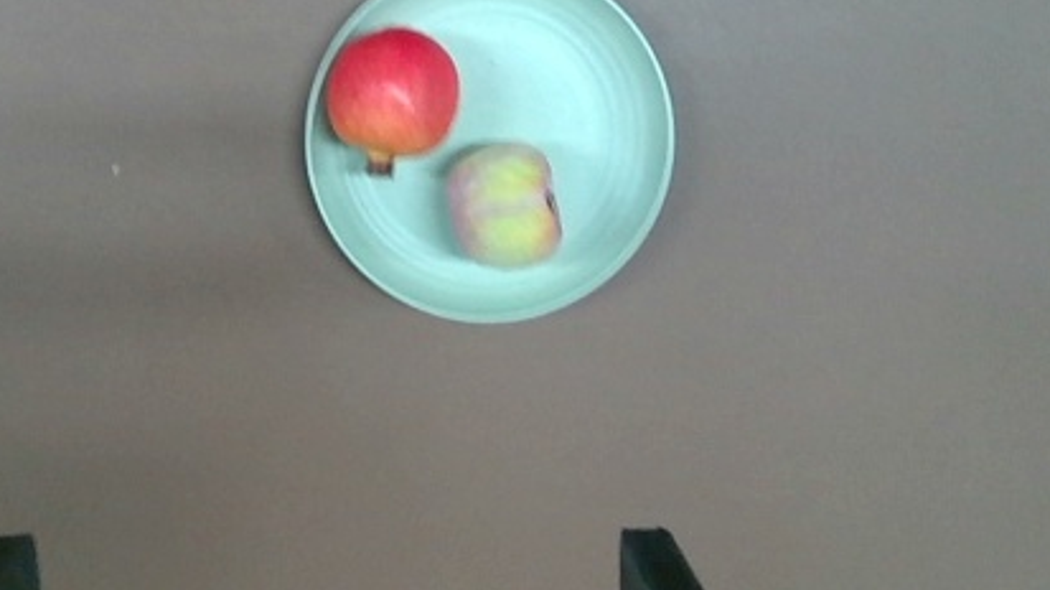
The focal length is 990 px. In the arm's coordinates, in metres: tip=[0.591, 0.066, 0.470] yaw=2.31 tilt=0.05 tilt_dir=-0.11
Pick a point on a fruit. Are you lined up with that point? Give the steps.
Fruit: at (392, 85)
Where the gripper would land: (398, 175)
Offset right in the image ≈ -0.001 m
Offset up in the image ≈ 0.059 m
Image right, in the arm's axes = (cos(yaw), sin(yaw)) = (cos(2.31), sin(2.31)) = (-0.674, 0.739)
Image up, in the arm's axes = (-sin(yaw), cos(yaw)) = (-0.739, -0.674)
Move = offset right · image right + offset up · image up = -0.001 · (-0.674, 0.739) + 0.059 · (-0.739, -0.674) = (-0.043, -0.041) m
New position = tip + move = (0.591, 0.066) + (-0.043, -0.041) = (0.548, 0.025) m
Distance to move = √((-0.043)² + (-0.041)²) = 0.059 m
Lined up (within 0.02 m)? 0.059 ≥ 0.02, so no
